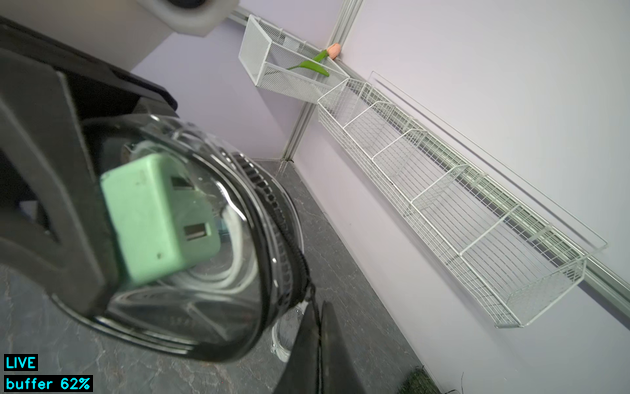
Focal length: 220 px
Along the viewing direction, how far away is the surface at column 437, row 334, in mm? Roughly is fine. It's 528 mm away.
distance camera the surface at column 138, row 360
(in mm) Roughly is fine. The surface at column 138, row 360 sits about 328 mm away.
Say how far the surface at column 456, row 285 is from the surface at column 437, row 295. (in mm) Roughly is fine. Around 52 mm, point to point.
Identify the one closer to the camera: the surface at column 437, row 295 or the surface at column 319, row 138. That would be the surface at column 437, row 295.
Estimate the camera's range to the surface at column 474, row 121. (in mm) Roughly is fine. Roughly 453 mm.
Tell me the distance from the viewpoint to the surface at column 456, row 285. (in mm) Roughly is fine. Its depth is about 501 mm.
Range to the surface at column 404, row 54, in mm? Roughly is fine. Estimated at 560 mm.
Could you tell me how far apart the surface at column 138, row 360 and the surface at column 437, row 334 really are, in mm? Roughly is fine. About 596 mm, straight-line.
